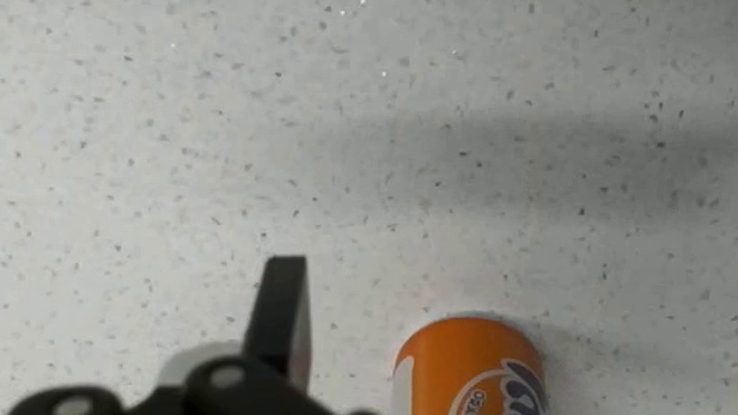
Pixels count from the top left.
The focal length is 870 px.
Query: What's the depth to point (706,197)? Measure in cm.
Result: 28.9
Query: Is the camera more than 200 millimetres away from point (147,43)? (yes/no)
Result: yes
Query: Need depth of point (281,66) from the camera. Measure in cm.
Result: 27.4
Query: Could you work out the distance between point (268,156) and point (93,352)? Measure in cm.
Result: 11.8
